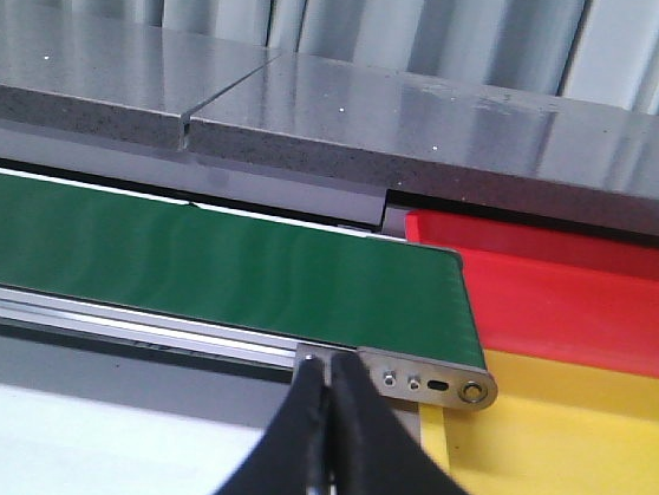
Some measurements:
Let me know the depth of the red tray at (565, 286).
58.9 centimetres.

How far into the scene is the spot at (488, 488), counting from the camera?
33.5 centimetres.

What is the depth value of the yellow tray at (576, 445)?
37.6 centimetres.

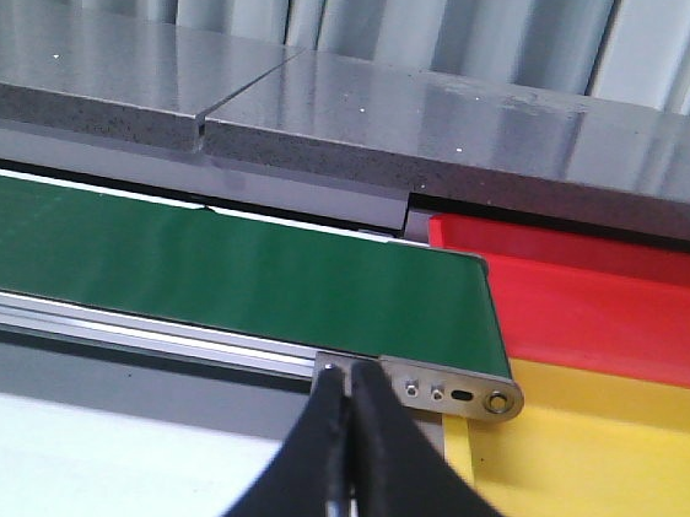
Let me know the depth of the yellow tray at (607, 458).
37.7 centimetres.

How far into the scene is the red tray at (594, 300), counting from the camera?
57.7 centimetres.

What is the depth value of the spot at (603, 198)?
59.0 centimetres.

